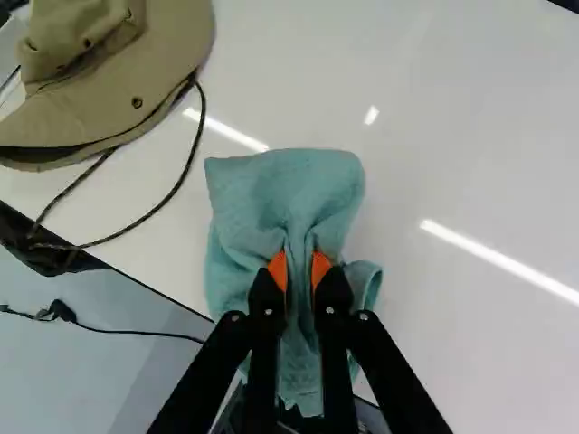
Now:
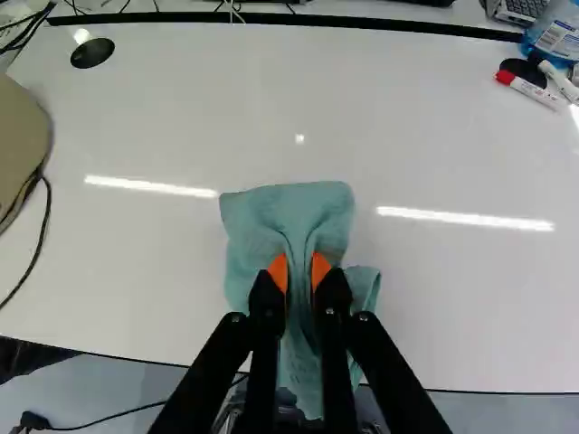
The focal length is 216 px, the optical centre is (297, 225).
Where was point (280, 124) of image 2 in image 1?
[509, 116]
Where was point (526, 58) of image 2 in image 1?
out of view
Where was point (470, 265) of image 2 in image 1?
out of view
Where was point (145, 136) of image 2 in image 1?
[331, 74]
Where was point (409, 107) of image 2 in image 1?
out of view
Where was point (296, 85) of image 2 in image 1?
[532, 71]
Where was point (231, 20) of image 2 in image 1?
out of view
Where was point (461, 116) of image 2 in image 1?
out of view
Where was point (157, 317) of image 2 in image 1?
hidden
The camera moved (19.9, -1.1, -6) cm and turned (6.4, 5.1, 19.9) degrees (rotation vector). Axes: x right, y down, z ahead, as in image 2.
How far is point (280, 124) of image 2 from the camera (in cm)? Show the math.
In image 1: (509, 116)
Lens distortion: too large to triangulate
Depth by eye ~ 34.4 cm
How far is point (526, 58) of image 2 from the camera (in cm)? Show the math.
In image 1: out of view, so can't triangulate
Depth by eye ~ 38.9 cm
